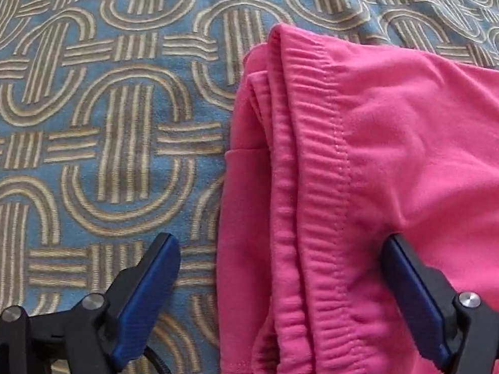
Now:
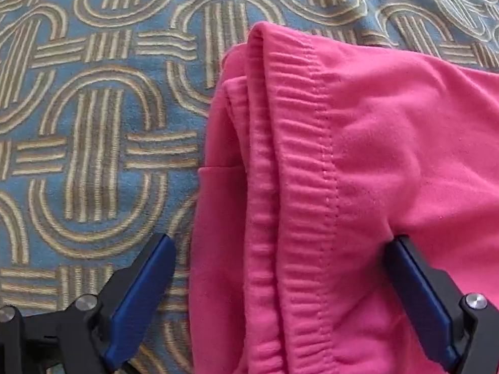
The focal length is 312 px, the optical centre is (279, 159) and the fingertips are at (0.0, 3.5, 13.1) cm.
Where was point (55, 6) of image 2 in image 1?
[82, 10]
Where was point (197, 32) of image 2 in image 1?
[217, 36]
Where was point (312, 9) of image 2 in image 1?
[320, 15]
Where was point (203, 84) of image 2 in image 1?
[225, 82]
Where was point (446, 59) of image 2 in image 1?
[443, 56]
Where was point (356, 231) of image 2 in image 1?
[367, 198]
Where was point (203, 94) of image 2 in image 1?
[225, 90]
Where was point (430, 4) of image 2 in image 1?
[427, 10]
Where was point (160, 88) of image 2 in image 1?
[186, 85]
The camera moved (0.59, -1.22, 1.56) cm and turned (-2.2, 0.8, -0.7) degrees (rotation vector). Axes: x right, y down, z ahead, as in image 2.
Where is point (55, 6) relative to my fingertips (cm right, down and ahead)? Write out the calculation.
Same point in image 1: (82, 10)
Lens distortion: too large to triangulate
Depth ≈ 13.7 cm
Right of the camera ≈ -13.7 cm
Down from the camera ≈ -9.4 cm
Offset = (right, down, depth) - fingertips = (-13.7, -9.4, 13.7) - (0.0, 3.5, 13.1) = (-13.7, -12.9, 0.6) cm
Is that point where the fingertips would close? no
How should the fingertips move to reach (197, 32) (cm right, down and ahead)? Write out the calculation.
Same point in image 1: (217, 36)
Lens distortion: too large to triangulate
Depth ≈ 15.0 cm
Right of the camera ≈ -4.3 cm
Down from the camera ≈ -6.7 cm
Offset = (right, down, depth) - fingertips = (-4.3, -6.7, 15.0) - (0.0, 3.5, 13.1) = (-4.3, -10.2, 1.9) cm
Is that point where the fingertips would close? no
